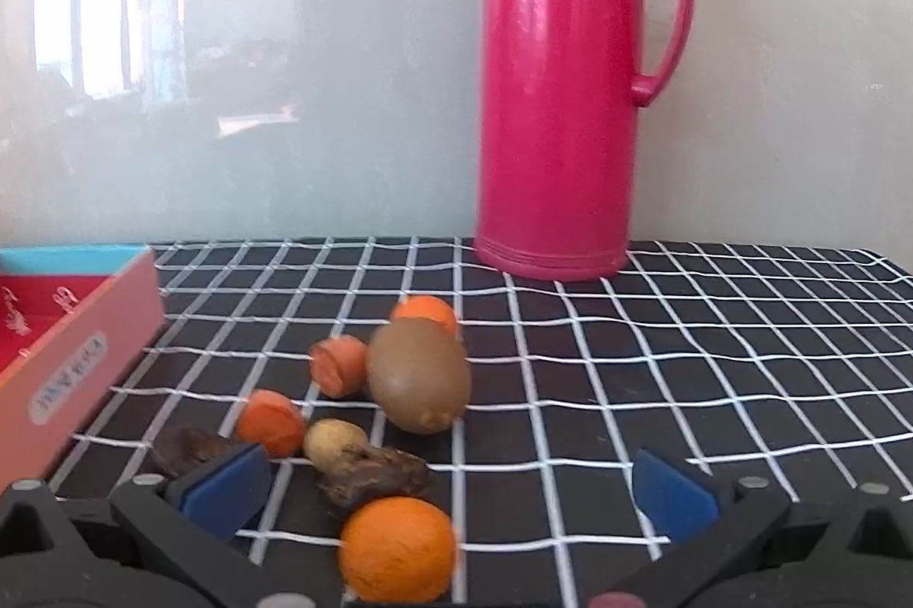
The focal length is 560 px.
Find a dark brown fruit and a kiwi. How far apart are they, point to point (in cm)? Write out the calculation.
Dark brown fruit: at (368, 471), depth ~ 19.2 cm
Kiwi: at (418, 370), depth ~ 24.8 cm
Gap across the image ~ 3.4 cm
Depth gap = 24.8 - 19.2 = 5.6 cm
Total distance = sqrt(gap across the image**2 + depth gap**2) = sqrt(3.4**2 + 5.6**2) = 6.6 cm
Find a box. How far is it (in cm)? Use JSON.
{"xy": [16, 343], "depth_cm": 31.4}
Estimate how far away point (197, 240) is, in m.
0.55
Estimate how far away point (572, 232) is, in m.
0.42
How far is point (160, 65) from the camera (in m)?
0.47
